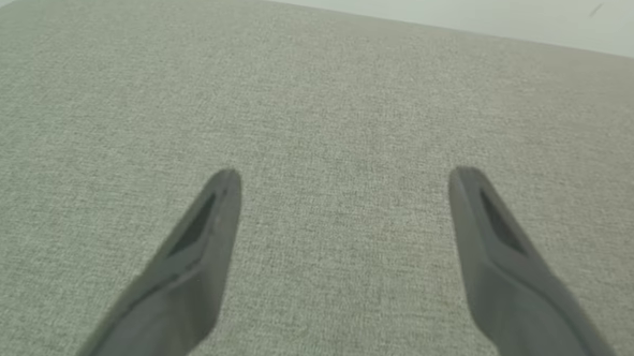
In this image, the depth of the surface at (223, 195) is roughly 10cm.
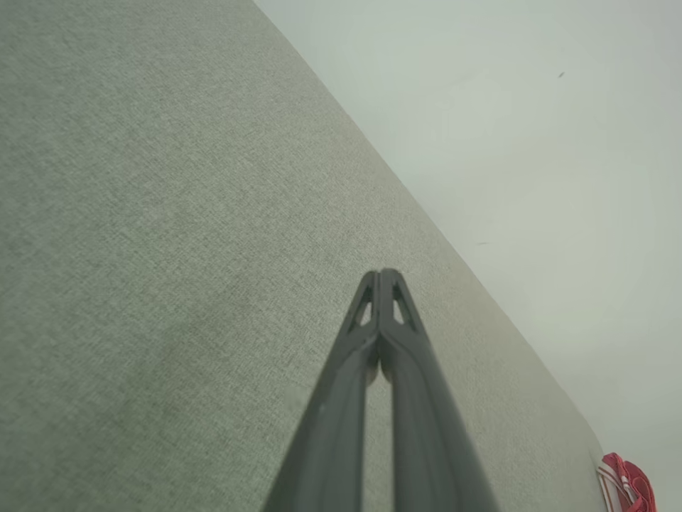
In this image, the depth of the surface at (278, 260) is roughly 23cm.
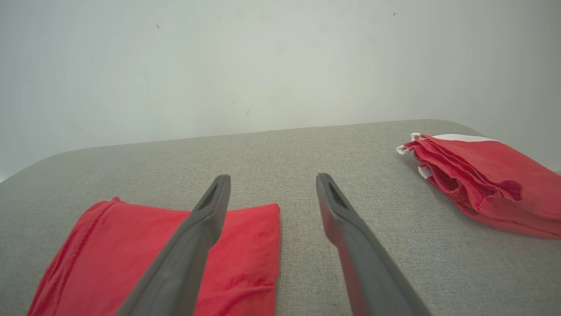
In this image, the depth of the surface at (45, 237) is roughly 25cm.
